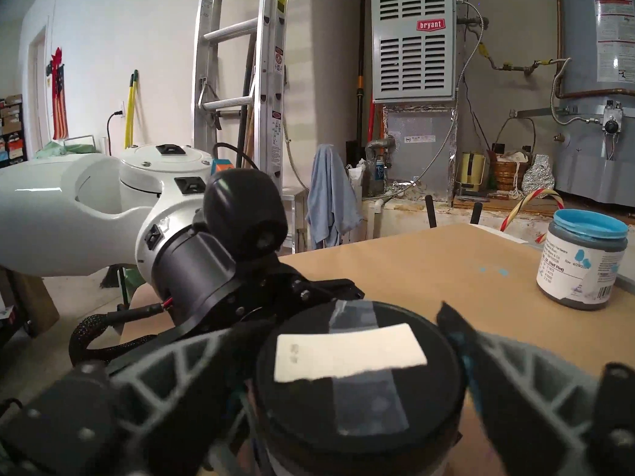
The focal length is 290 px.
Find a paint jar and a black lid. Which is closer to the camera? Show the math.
Paint jar: at (585, 246), depth ≈ 23.1 cm
Black lid: at (296, 411), depth ≈ 6.9 cm
Compare the depths: 6.9 < 23.1
Closer: black lid
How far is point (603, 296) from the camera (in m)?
0.240
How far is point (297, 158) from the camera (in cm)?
145.1
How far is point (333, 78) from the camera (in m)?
1.453
